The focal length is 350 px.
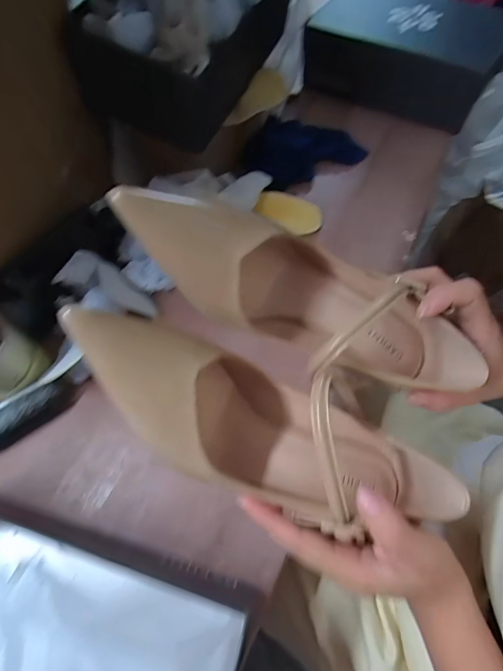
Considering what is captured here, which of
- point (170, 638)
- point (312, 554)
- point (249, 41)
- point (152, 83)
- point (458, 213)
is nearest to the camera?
point (312, 554)

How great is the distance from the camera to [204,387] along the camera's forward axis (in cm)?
25.4

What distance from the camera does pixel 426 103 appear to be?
0.648 meters

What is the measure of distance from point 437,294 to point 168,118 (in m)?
0.347

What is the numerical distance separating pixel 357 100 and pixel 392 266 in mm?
374

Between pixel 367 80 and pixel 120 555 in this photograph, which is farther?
pixel 367 80

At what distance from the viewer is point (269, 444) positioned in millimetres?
250

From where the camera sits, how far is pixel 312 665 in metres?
0.386

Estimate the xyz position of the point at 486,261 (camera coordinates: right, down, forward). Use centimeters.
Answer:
(66.8, -21.0, 100.5)

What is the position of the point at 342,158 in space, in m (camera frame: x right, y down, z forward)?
(0.143, -0.279, 0.557)

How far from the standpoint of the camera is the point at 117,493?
0.372m

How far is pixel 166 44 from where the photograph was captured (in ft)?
1.122

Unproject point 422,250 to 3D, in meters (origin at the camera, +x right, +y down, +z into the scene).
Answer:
(0.494, -0.245, 1.025)

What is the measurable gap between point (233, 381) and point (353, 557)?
0.132 metres

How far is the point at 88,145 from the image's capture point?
1.622ft

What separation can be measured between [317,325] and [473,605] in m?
0.200

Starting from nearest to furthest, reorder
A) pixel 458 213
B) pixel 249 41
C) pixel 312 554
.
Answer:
pixel 312 554, pixel 249 41, pixel 458 213

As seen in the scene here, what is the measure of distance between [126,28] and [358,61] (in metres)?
0.403

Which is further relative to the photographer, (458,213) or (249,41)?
(458,213)

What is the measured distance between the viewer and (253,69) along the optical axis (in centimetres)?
46.8

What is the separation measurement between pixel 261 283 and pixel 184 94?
0.824 feet

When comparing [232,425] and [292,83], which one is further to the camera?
[292,83]

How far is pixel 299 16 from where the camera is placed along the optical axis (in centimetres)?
54.6
